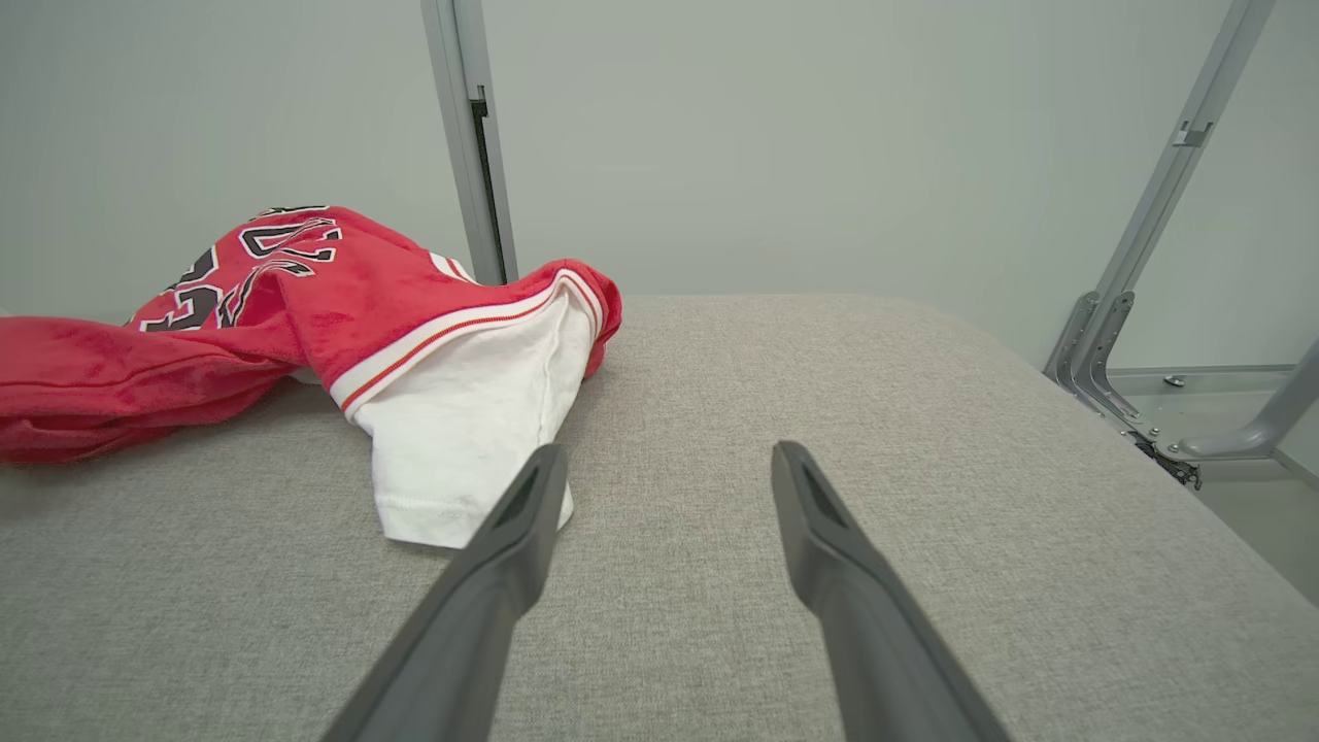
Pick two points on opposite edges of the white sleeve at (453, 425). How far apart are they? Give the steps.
Physical size ≈ 12.5 cm
Edge pixels: (379, 515), (565, 291)
Size in pixels = √((565 − 379)² + (515 − 291)²) = 291 px
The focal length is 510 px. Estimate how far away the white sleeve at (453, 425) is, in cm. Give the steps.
Distance from the camera = focal length × physical size / size in pixels = 510 × 12.5 / 291 = 21.9 cm
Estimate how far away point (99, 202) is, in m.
0.660
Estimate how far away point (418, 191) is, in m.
0.692
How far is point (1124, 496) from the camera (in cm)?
25.1
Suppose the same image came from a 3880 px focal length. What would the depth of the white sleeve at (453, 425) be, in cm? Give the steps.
Distance from the camera = focal length × physical size / size in pixels = 3880 × 12.5 / 291 = 166.7 cm
